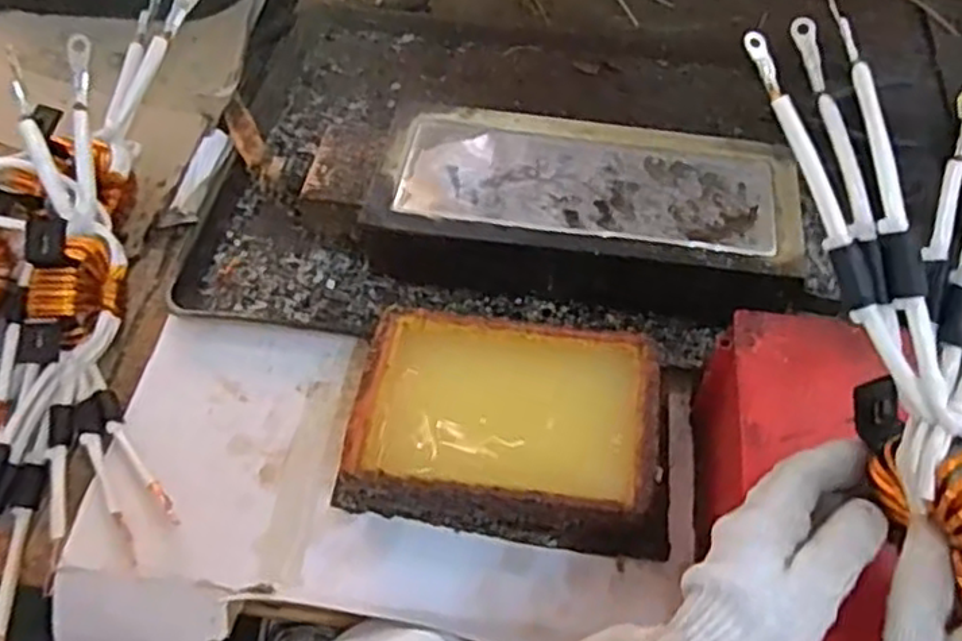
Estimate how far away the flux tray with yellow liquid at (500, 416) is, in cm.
58.7
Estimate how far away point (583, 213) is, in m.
0.659
